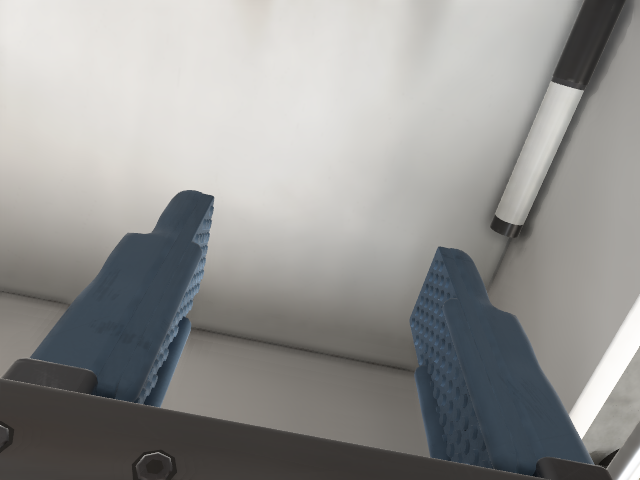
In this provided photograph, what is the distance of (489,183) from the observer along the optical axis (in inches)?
11.88

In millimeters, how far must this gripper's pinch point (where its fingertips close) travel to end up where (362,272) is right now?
178

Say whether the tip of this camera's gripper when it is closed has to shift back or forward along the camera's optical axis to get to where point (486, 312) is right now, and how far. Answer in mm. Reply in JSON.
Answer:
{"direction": "back", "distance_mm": 33}

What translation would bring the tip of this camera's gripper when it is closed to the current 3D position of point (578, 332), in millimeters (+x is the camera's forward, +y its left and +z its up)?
(78, -117, -35)

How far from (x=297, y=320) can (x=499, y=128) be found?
173 millimetres

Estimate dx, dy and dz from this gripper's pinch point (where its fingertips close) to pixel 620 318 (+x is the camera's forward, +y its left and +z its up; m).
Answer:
(0.053, -0.121, -0.025)

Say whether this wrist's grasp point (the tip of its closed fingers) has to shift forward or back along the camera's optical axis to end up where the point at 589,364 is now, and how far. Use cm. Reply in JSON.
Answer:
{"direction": "forward", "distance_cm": 6.6}

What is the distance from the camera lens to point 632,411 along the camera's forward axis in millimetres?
1148

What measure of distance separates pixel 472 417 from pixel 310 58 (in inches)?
8.54

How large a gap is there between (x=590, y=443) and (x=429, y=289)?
1285 millimetres

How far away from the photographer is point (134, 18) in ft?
0.871

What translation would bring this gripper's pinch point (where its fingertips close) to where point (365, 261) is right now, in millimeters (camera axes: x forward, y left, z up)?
(172, -29, -7)

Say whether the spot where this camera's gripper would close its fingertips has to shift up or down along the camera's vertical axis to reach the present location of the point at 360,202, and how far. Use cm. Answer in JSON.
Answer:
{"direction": "up", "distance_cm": 2.9}

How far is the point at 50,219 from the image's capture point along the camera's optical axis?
0.315 meters

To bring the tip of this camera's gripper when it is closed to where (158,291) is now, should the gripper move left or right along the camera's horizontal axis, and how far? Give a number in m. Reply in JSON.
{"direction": "left", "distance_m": 0.031}

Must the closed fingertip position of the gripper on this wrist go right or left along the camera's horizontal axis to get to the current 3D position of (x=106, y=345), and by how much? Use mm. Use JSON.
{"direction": "left", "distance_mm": 34}

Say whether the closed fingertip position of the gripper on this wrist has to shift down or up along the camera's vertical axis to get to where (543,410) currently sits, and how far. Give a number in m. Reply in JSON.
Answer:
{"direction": "down", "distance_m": 0.025}

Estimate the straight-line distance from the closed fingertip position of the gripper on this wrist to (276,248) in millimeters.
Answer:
171

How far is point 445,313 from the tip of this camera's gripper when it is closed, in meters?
0.044

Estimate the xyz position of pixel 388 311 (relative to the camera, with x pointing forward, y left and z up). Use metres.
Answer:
(0.341, -0.045, -0.047)
